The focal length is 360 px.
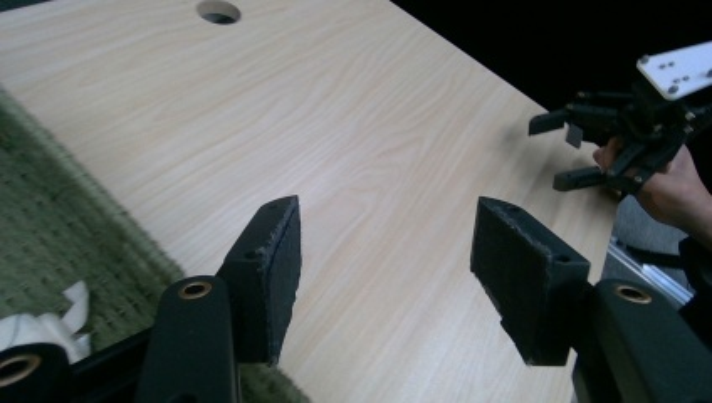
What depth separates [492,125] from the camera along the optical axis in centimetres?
45.9

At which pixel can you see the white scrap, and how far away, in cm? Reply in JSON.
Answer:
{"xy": [42, 323], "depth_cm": 19.9}

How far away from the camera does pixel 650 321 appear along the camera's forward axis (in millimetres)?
58

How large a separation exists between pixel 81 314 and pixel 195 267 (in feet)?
0.228

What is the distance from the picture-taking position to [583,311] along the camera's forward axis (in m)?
0.070

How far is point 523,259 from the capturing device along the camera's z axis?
78 millimetres

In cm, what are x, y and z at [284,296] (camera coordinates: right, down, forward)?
(-1.6, 2.2, 8.3)

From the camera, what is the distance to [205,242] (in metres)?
0.272

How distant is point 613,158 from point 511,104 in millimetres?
149

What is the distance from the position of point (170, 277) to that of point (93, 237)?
148 millimetres

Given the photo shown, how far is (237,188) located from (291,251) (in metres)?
0.231

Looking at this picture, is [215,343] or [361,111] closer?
[215,343]

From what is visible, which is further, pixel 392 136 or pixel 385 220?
pixel 392 136

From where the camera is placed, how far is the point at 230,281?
71 millimetres

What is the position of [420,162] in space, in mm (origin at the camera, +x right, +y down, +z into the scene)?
(70, -41, 385)

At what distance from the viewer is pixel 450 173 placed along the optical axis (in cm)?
38.8

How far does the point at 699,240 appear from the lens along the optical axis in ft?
1.409

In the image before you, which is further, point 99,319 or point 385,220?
point 385,220
